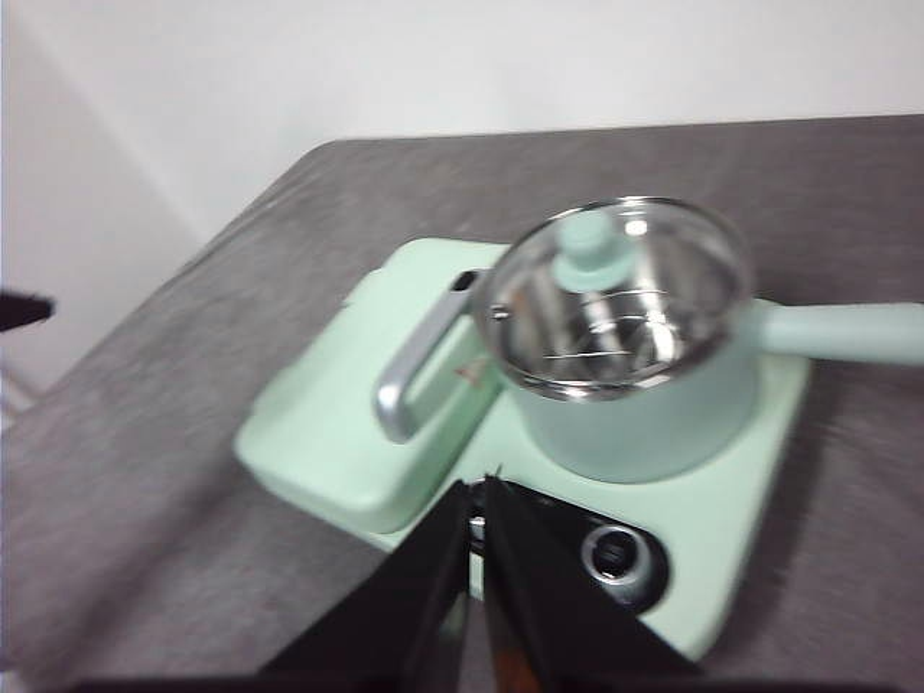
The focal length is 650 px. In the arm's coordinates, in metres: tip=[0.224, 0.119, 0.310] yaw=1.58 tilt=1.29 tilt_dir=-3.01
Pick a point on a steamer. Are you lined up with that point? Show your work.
Steamer: at (635, 397)
Where the gripper would land, going straight down: below the image
Offset right in the image ~ 0.028 m
Offset up in the image ~ 0.162 m
Image right, in the arm's axes = (cos(yaw), sin(yaw)) = (cos(1.58), sin(1.58)) = (-0.009, 1.000)
Image up, in the arm's axes = (-sin(yaw), cos(yaw)) = (-1.000, -0.009)
Move = offset right * image right + offset up * image up = 0.028 * (-0.009, 1.000) + 0.162 * (-1.000, -0.009) = (-0.162, 0.027) m
New position = tip + move = (0.224, 0.119) + (-0.162, 0.027) = (0.062, 0.146) m
Distance to move = sqrt((-0.162)**2 + 0.027**2) = 0.164 m
Lined up (within 0.02 m)? 0.164 >= 0.02, so no
